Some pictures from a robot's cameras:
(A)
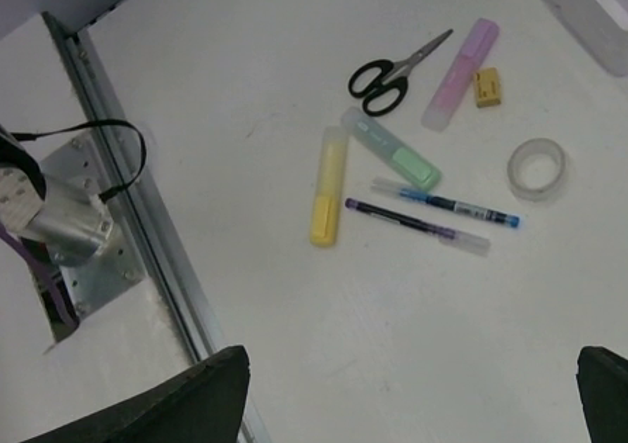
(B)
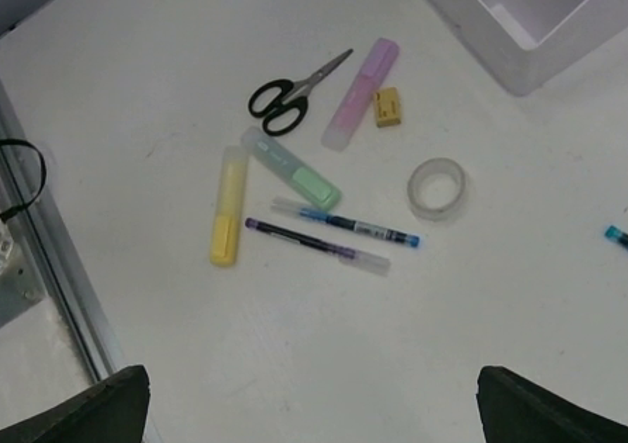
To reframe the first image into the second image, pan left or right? right
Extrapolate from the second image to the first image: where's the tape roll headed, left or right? right
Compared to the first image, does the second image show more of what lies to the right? yes
